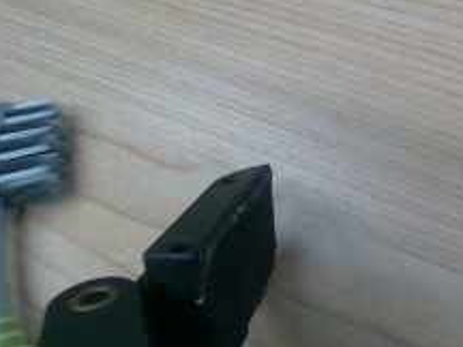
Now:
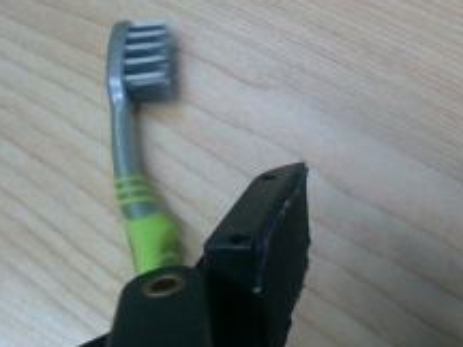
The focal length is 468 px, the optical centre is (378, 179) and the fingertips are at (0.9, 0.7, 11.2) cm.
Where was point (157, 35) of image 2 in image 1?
[42, 117]
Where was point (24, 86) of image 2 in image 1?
out of view
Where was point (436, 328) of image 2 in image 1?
out of view
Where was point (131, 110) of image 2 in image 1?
[9, 218]
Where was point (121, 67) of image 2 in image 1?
out of view
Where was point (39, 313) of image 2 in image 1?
out of view
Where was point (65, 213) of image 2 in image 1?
out of view
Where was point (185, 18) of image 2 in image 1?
[86, 89]
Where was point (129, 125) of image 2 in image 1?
[4, 239]
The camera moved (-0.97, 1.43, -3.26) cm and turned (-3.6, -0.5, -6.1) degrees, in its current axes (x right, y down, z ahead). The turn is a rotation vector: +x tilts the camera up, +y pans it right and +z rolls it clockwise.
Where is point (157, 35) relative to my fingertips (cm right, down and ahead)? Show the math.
Match in image 1: (42, 117)
Lens distortion: small
Without the rotation = (42, 117) rotated by (3.6, 0.5, 6.1) degrees = (54, 52)
Parallax in x = 54 - 157 = -103 px
Pixels from centre = 54 - 378 = -324 px
Depth = (focal length × move right - pixels from centre × move ahead) / parallax = (468 × (-0.97) - (-324) × (-3.26)) / (-103) = (-453.96 - 1056.24) / (-103) = -1510.2 / (-103) = 14.7 cm
Right of the camera = (x - centre x) × depth / focal length = (157 - 378) × 14.7 / 468 = -6.9 cm
Down from the camera = (y - centre y) × depth / focal length = (35 - 179) × 14.7 / 468 = -4.5 cm
Offset = (right, down, depth) - fingertips = (-6.9, -4.5, 14.7) - (0.9, 0.7, 11.2) = (-7.8, -5.2, 3.5) cm
Would the fingertips close on that exact spot? no
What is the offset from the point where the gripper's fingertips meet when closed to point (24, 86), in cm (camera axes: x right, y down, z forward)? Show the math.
Match in image 1: out of view, so can't triangulate
Depth ≈ 14.6 cm
Right of the camera ≈ -11.2 cm
Down from the camera ≈ -2.9 cm
Offset = (right, down, depth) - fingertips = (-11.2, -2.9, 14.6) - (0.9, 0.7, 11.2) = (-12.1, -3.6, 3.4) cm
Would the fingertips close on that exact spot? no
